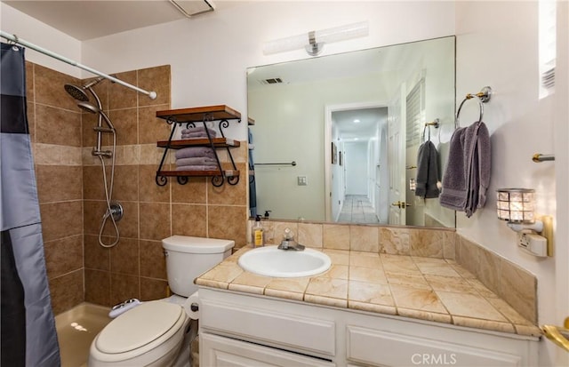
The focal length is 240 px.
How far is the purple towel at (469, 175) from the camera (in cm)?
96.1
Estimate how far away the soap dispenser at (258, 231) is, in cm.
149.5
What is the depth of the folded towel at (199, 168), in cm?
154.6
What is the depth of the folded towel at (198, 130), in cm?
156.0
